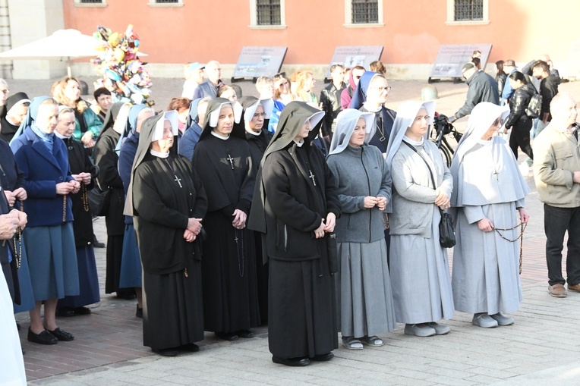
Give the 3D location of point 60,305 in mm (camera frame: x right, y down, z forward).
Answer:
(-2060, 1015, 8695)

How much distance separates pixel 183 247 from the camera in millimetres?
7316

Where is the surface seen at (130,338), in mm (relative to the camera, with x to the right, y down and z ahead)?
(-1301, 1187, 7895)

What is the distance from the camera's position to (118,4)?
3275 cm

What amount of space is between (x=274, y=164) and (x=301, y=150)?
276 millimetres

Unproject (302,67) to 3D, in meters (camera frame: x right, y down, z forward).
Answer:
(0.40, -3.99, 30.69)

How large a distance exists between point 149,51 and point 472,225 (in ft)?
84.6

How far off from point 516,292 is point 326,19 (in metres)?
23.4

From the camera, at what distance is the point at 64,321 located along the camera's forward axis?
8.54m

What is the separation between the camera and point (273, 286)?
693 cm

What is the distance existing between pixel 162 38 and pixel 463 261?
84.1 ft

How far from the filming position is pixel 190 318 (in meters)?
7.34

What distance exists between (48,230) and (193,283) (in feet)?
4.66

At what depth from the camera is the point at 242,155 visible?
8.02 meters

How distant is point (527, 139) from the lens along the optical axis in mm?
15492

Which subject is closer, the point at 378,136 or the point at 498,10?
the point at 378,136

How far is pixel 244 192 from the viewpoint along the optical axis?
7965mm

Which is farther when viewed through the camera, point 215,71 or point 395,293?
point 215,71

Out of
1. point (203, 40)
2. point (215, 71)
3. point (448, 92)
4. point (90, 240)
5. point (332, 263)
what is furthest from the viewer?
point (203, 40)

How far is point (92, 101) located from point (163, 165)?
5.30 meters

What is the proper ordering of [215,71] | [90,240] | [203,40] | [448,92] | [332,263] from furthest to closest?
[203,40]
[448,92]
[215,71]
[90,240]
[332,263]

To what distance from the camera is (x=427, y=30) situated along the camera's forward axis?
29.1 meters

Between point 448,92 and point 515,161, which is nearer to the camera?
point 515,161
